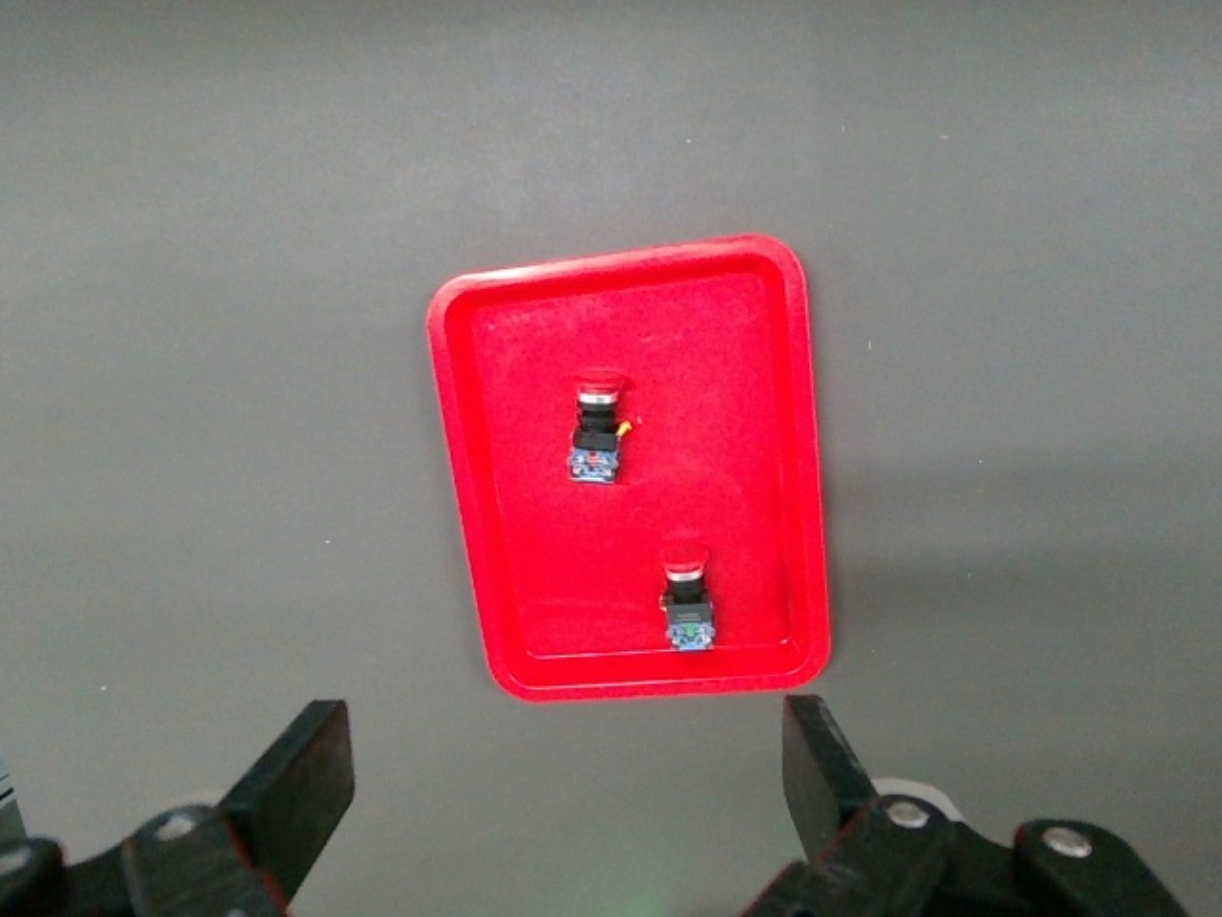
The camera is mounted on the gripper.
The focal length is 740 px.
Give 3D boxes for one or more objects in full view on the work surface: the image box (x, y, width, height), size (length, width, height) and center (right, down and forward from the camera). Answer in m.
1. red plastic tray: [428, 235, 403, 464]; [0.330, 0.264, 0.027]; [0.017, 0.020, 0.550] m

